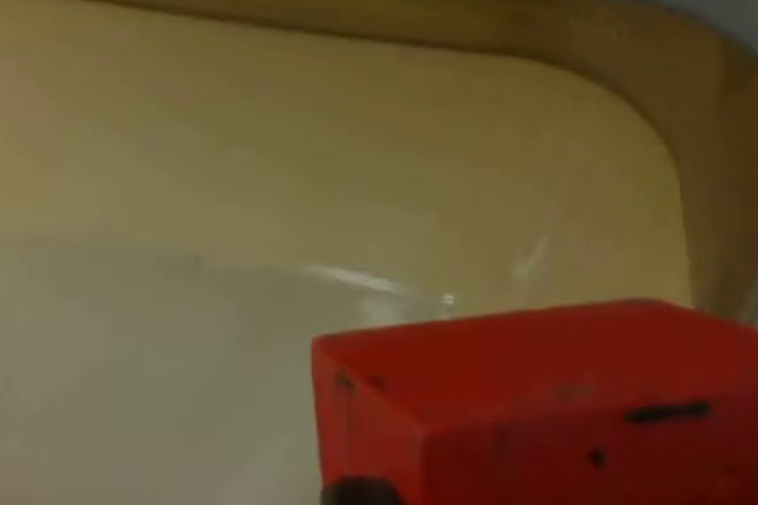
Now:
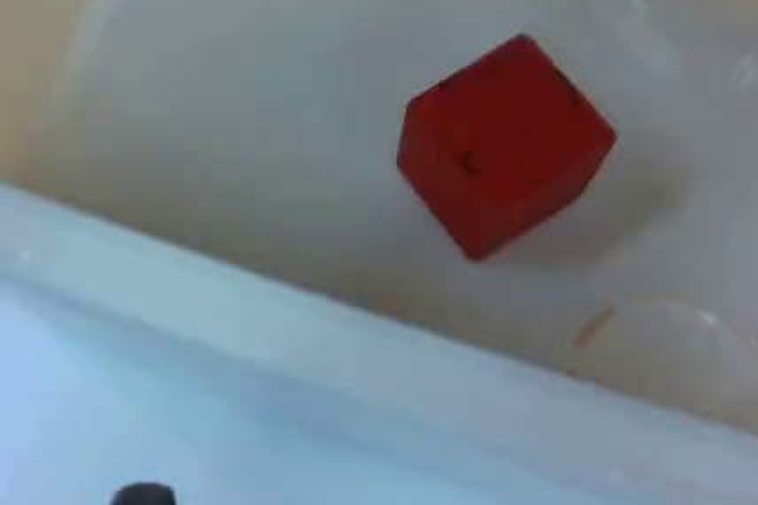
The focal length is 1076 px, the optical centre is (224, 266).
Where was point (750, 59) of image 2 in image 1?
hidden
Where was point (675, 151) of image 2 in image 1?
hidden
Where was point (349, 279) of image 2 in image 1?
out of view
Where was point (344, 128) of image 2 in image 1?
[53, 439]
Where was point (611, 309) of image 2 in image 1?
out of view
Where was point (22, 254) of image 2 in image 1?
out of view
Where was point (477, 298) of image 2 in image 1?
out of view
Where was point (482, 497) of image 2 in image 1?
out of view
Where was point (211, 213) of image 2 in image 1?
out of view
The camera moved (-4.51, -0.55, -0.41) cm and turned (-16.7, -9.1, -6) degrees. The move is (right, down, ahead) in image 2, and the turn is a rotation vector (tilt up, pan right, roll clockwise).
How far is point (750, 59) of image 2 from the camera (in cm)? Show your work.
Same point in image 1: hidden, so can't triangulate
Depth ≈ 41.2 cm
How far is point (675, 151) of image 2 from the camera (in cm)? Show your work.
Same point in image 1: hidden, so can't triangulate
Depth ≈ 40.0 cm
